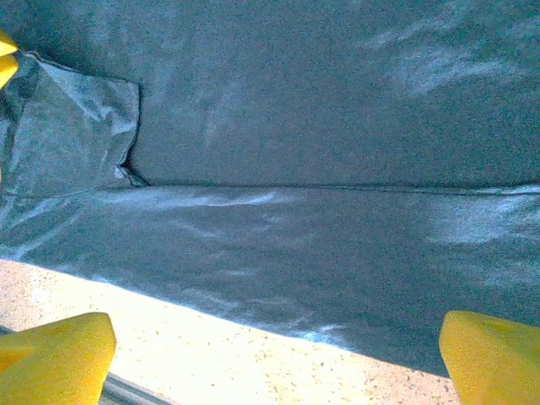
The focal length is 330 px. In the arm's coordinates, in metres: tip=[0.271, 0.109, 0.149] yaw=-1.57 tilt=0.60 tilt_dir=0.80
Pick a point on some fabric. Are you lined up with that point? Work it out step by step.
Fabric: at (312, 170)
Going straight down, the gripper lands at: (368, 248)
Error right in the picture: about -0.038 m
Error up in the picture: about 0.051 m
Picture right, in the arm's axes = (cos(yaw), sin(yaw)) = (cos(-1.57), sin(-1.57)) = (0.001, -1.000)
Picture up, in the arm's axes = (-sin(yaw), cos(yaw)) = (1.000, 0.001)
Move = error right * picture right + error up * picture up = -0.038 * (0.001, -1.000) + 0.051 * (1.000, 0.001) = (0.051, 0.038) m
Goal = tip + move = (0.271, 0.109) + (0.051, 0.038) = (0.322, 0.147) m
Distance to move = sqrt(0.051^2 + 0.038^2) = 0.064 m
Lined up (within 0.02 m)? 0.064 >= 0.02, so no
